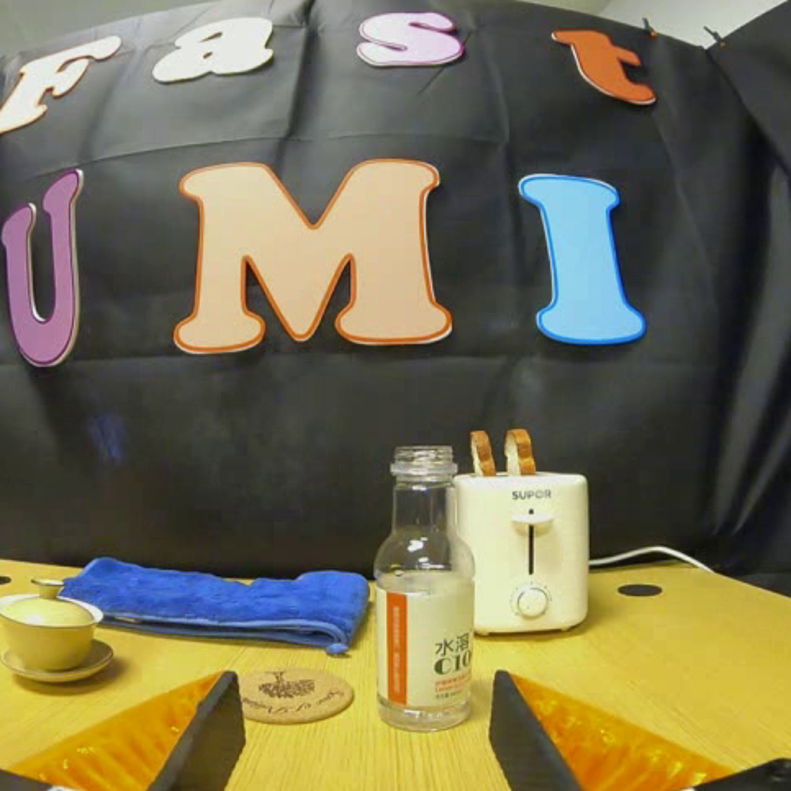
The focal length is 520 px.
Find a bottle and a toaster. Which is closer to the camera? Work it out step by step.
Bottle: at (424, 560), depth ≈ 31.8 cm
Toaster: at (519, 503), depth ≈ 48.5 cm
Depths: 31.8 < 48.5
Closer: bottle
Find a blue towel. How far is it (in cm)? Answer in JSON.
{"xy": [302, 610], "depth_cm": 49.6}
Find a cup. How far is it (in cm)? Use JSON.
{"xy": [46, 626], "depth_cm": 32.3}
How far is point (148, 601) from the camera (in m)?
0.487
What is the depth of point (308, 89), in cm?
72.6
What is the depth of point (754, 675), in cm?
31.6
